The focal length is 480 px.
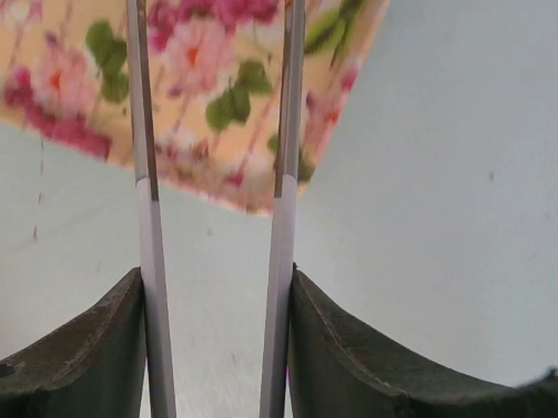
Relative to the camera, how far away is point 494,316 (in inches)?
10.33

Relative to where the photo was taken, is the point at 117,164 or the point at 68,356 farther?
the point at 117,164

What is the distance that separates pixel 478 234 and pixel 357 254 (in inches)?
2.37

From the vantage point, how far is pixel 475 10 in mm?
225

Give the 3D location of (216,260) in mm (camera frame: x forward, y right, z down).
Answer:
(246, -33, 26)

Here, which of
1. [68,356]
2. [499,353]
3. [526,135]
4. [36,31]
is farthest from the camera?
[499,353]

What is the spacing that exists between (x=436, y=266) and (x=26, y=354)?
8.43 inches

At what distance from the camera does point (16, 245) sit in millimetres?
237

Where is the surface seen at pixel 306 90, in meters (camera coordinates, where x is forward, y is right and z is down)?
(0.225, 0.012, -0.055)

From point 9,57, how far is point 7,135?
0.038 m

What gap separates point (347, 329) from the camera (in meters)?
0.097

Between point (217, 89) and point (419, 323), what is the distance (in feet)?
0.524

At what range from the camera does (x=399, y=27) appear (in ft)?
0.736

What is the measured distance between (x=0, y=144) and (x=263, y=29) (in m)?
0.140

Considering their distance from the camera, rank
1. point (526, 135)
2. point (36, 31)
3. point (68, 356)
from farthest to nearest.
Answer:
point (526, 135)
point (36, 31)
point (68, 356)

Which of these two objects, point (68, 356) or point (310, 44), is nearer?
point (68, 356)

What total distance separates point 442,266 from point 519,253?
38 mm

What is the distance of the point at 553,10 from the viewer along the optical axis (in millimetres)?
227

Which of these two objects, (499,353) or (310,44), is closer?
(310,44)

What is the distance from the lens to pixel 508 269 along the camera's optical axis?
0.256m

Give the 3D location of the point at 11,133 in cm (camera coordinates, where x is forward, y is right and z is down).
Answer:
(22.3, -13.2, -3.8)

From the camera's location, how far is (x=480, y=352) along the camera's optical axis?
10.52 inches

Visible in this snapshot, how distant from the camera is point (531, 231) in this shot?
0.827 ft
